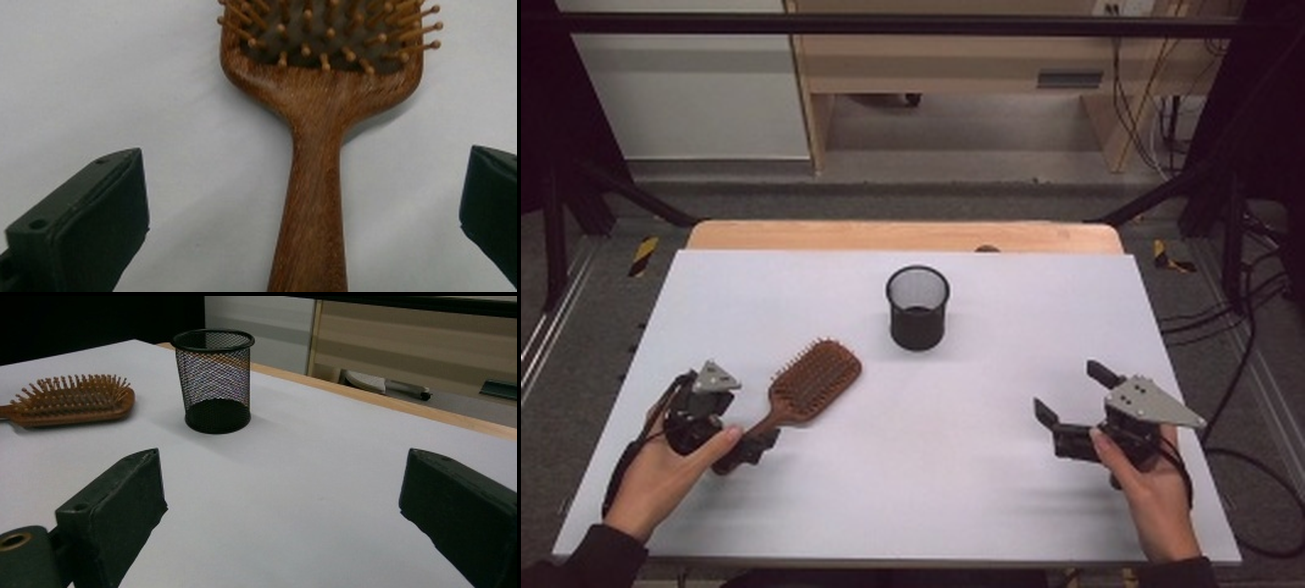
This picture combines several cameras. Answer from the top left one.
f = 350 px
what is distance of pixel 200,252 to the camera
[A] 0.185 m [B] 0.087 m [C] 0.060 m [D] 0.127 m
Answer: D
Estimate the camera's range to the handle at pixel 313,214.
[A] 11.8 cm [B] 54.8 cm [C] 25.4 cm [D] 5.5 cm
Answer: A
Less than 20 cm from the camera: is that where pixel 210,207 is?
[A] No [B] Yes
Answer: B
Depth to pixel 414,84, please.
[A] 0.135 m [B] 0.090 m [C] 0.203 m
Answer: A
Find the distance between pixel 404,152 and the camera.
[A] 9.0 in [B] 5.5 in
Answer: B
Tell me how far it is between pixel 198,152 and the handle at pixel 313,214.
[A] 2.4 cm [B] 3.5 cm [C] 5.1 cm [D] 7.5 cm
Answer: C
